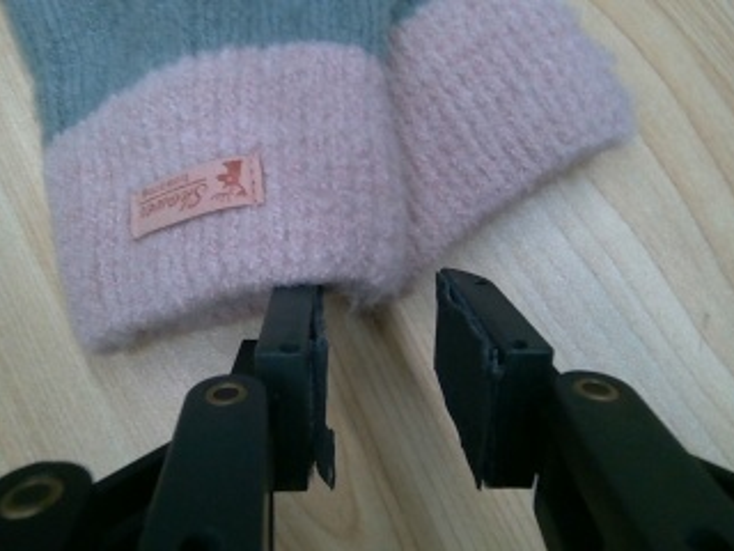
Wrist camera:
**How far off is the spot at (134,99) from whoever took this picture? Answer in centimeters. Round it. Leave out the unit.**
12

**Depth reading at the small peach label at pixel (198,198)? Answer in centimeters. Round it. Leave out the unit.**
11

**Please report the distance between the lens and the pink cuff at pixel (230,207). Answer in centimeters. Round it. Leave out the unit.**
11

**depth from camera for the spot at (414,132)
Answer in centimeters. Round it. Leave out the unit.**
13

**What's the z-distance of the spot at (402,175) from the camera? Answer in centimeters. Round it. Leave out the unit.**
12

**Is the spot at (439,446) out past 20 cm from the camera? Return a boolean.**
False

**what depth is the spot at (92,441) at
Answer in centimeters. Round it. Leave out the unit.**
12

